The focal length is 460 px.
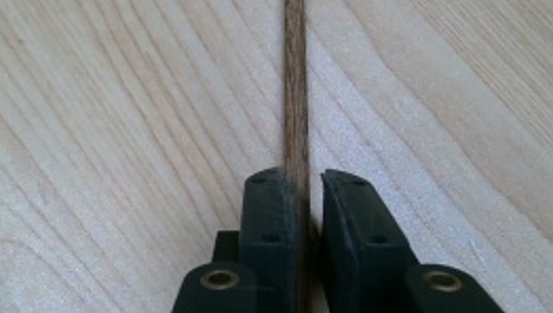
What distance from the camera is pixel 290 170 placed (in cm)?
11.3

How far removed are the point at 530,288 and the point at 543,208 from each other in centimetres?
2.1

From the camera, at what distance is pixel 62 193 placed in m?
0.114

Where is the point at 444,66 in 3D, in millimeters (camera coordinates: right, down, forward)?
(47, -25, 133)

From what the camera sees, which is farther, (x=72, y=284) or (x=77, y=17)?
(x=77, y=17)

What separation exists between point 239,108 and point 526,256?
0.268 feet

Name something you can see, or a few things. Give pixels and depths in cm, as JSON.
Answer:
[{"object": "chopstick", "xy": [296, 58], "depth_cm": 13.2}]

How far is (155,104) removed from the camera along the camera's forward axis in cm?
12.5

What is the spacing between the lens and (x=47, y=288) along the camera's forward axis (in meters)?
0.104

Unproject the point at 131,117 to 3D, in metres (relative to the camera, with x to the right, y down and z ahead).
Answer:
(-0.039, -0.010, 0.123)

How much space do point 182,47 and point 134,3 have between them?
22 millimetres

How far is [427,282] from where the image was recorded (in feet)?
0.233

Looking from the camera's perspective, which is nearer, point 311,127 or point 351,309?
point 351,309

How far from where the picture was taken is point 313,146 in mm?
122

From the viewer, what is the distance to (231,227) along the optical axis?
112 millimetres

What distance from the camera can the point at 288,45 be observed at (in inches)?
5.27

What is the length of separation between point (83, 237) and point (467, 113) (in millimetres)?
106

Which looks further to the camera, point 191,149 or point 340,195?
point 191,149
